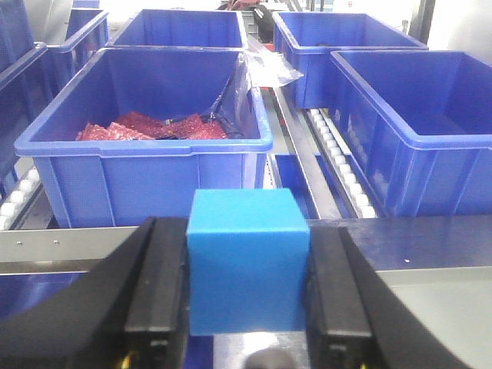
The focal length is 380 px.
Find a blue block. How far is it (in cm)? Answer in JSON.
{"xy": [247, 257], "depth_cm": 10.6}
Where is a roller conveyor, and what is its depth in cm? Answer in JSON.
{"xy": [338, 154], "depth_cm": 84.8}
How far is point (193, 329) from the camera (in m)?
0.116
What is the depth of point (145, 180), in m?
0.554
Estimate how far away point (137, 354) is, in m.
0.081
